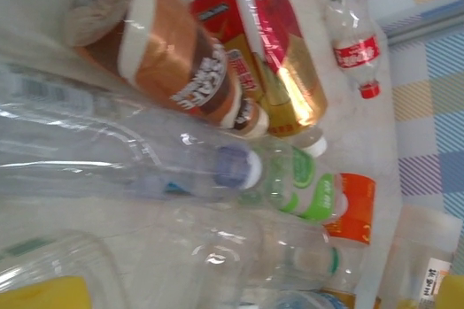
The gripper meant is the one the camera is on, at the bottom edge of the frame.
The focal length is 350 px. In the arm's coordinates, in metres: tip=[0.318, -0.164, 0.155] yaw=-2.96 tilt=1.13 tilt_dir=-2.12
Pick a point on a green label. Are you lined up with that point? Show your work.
Green label: at (305, 166)
Spot straight below the gripper: (32, 281)
Offset right in the image ≈ 0.170 m
Offset up in the image ≈ 0.086 m
Image right, in the arm's axes = (cos(yaw), sin(yaw)) = (cos(-2.96), sin(-2.96)) = (-0.984, -0.181)
Image up, in the arm's axes = (-sin(yaw), cos(yaw)) = (0.181, -0.984)
Move = offset right * image right + offset up * image up = 0.170 * (-0.984, -0.181) + 0.086 * (0.181, -0.984) = (-0.152, -0.115) m
Goal = tip + move = (0.318, -0.164) + (-0.152, -0.115) = (0.166, -0.279) m
Length of the move = sqrt((-0.152)^2 + (-0.115)^2) = 0.191 m
Lined up (within 0.02 m)? 0.191 >= 0.02, so no
